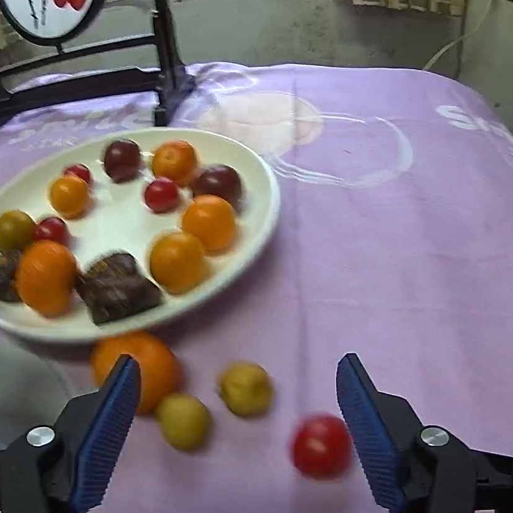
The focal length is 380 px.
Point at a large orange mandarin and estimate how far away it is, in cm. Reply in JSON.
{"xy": [45, 273], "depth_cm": 21.0}
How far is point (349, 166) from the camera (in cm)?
33.6
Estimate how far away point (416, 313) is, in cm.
21.5
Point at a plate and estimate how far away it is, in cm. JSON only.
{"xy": [118, 220], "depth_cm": 30.8}
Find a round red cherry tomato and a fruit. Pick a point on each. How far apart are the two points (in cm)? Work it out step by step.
Round red cherry tomato: at (163, 192), depth ≈ 29.5 cm
Fruit: at (177, 264), depth ≈ 22.5 cm
Offset in the image plane ≈ 6.2 cm
Depth offset = 29.5 - 22.5 = 7.0 cm
Total distance = sqrt(offset in the image plane^2 + depth offset^2) = sqrt(6.2^2 + 7.0^2) = 9.4 cm
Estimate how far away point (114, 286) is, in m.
0.197
